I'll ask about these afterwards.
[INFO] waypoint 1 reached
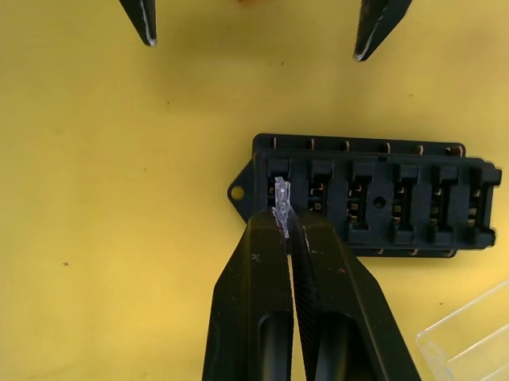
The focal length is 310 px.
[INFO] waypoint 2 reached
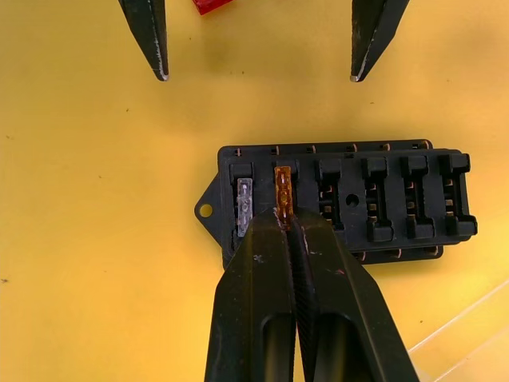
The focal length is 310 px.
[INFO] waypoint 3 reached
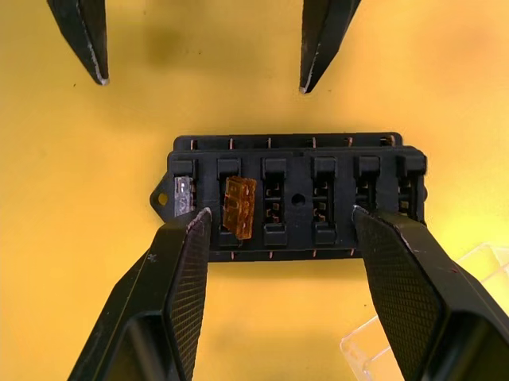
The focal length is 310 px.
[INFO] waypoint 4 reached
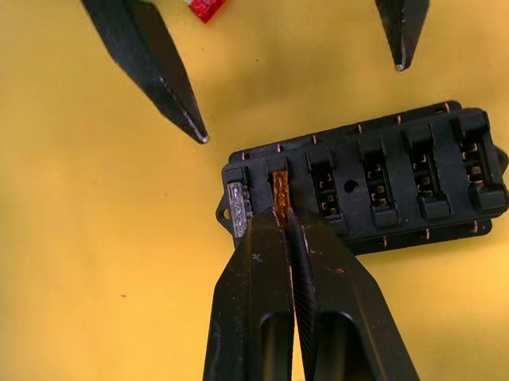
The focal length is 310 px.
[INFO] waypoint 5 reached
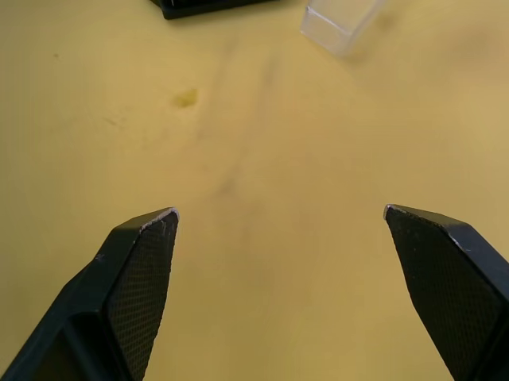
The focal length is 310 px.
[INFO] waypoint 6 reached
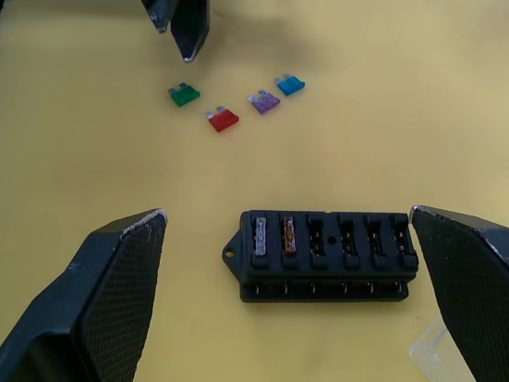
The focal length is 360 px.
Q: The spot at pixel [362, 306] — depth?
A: 196 millimeters.
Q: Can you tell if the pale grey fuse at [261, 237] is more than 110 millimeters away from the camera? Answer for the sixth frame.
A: Yes.
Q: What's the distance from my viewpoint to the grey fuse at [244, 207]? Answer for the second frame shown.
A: 104 millimeters.
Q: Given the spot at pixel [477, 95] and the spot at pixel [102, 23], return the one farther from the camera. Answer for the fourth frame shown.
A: The spot at pixel [477, 95].
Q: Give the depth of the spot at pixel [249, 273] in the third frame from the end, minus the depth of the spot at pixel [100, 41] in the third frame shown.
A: -34 millimeters.
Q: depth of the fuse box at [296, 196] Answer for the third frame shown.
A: 104 millimeters.
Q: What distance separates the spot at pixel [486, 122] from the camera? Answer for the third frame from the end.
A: 100 millimeters.
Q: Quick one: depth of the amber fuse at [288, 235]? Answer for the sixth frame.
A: 189 millimeters.
